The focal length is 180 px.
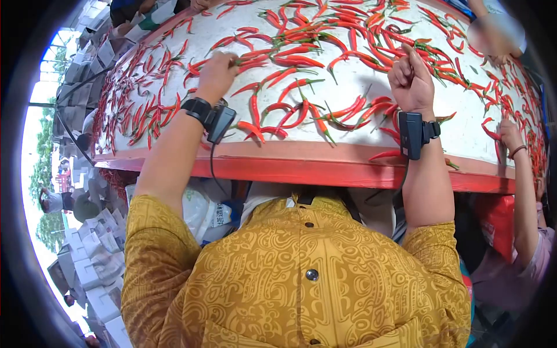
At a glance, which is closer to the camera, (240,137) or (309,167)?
(309,167)

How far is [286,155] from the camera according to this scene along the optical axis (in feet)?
1.100

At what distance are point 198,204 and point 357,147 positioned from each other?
440 mm

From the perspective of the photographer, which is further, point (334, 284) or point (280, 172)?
point (280, 172)

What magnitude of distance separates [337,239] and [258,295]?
0.352 ft

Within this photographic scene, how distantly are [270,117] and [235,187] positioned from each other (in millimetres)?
440

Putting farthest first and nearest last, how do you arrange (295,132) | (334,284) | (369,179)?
(295,132) → (369,179) → (334,284)

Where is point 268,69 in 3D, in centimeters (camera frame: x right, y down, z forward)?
(-4.7, -23.5, 33.8)

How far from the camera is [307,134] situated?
33.0 cm

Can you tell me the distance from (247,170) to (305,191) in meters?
0.155

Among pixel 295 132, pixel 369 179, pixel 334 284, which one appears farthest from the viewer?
pixel 295 132

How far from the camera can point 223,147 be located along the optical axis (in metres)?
0.370

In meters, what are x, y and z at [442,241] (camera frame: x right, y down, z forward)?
(0.233, 0.099, 0.183)

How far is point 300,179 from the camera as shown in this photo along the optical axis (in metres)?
0.325

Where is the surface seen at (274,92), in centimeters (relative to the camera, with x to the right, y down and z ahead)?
(-3.2, -17.4, 33.9)

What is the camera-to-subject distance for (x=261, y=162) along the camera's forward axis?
0.332 metres

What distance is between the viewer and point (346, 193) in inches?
16.63

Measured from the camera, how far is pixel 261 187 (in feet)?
1.563

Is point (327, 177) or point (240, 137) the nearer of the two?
point (327, 177)

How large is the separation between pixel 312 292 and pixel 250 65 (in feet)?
1.403

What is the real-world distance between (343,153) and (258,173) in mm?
163

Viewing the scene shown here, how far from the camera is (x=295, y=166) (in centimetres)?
32.3

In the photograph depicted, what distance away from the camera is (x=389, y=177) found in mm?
292
